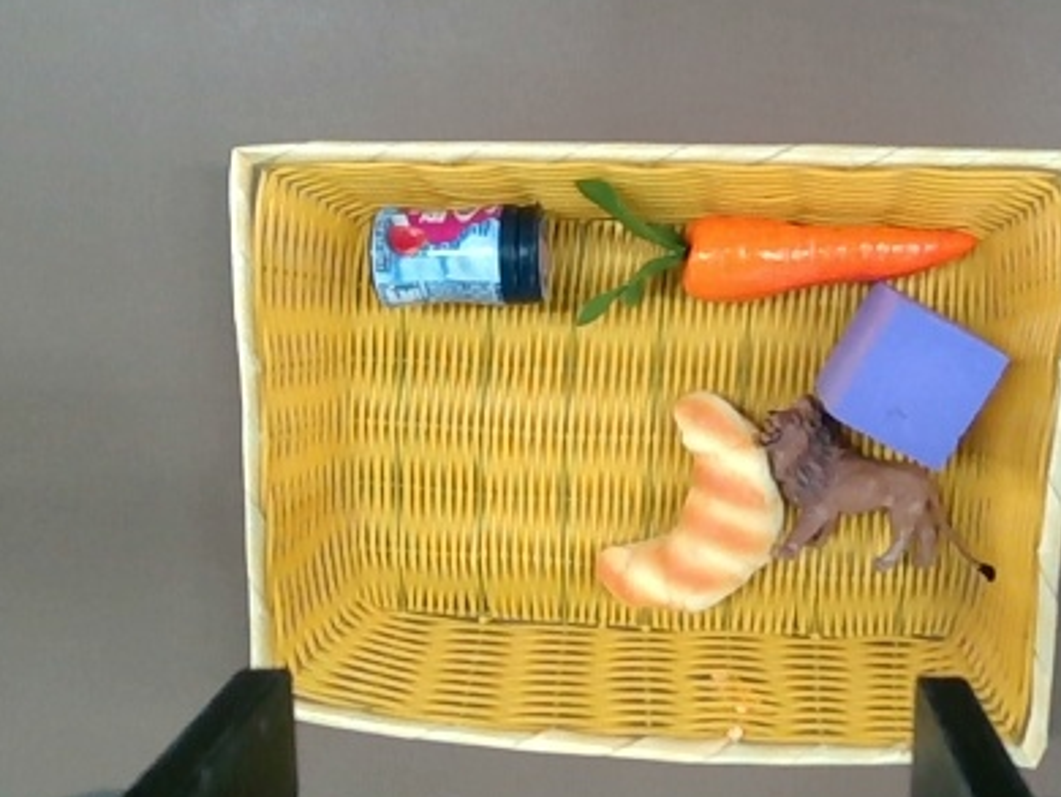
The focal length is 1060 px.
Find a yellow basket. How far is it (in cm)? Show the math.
Position in the image: (450, 455)
Edge pixels: (660, 756), (668, 144)
Size in the image = √((668 - 660)² + (756 - 144)²) = 612 px
Actual size ≈ 29.0 cm
Distance = focal length × actual size / size in the image = 1060 × 29.0 / 612 = 50.2 cm
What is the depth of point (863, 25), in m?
0.516
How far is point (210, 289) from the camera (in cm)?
55.1
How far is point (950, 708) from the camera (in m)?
0.134
